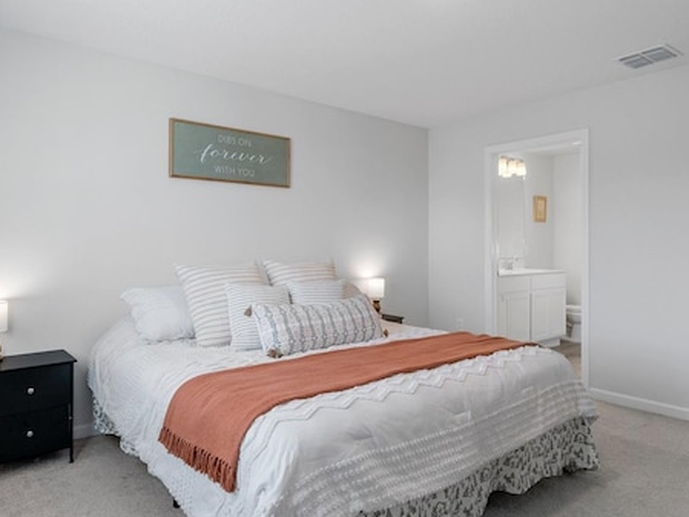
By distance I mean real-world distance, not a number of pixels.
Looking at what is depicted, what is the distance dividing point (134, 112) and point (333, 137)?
5.69 feet

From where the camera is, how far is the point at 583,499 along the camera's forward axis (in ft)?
8.02

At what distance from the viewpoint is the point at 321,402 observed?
70.1 inches

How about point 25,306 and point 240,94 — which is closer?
point 25,306

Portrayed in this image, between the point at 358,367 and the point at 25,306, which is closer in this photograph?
the point at 358,367

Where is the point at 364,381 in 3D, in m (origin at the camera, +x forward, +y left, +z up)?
(2.03, -0.07, -0.49)

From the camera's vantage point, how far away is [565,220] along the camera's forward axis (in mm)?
6852

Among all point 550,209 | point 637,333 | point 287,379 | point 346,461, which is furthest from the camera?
point 550,209

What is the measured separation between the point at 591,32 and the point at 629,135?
1.15 metres

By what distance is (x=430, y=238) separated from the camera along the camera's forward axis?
5.21 meters

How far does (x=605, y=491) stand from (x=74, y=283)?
10.0ft

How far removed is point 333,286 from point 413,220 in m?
1.96

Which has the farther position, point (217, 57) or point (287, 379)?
point (217, 57)

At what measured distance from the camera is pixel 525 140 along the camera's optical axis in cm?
442

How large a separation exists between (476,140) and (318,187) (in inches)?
63.1

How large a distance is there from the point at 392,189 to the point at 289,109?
1312 millimetres

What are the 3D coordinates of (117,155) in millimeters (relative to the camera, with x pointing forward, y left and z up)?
(3107, 1436, 649)

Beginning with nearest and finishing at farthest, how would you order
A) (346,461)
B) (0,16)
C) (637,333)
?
(346,461)
(0,16)
(637,333)

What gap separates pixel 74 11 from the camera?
2548mm

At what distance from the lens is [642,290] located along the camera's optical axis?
3.84m

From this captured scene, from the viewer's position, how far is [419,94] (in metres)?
4.07

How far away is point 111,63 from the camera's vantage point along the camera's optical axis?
308cm

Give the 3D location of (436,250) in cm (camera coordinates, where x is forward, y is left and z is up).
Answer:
(516, -90, 8)
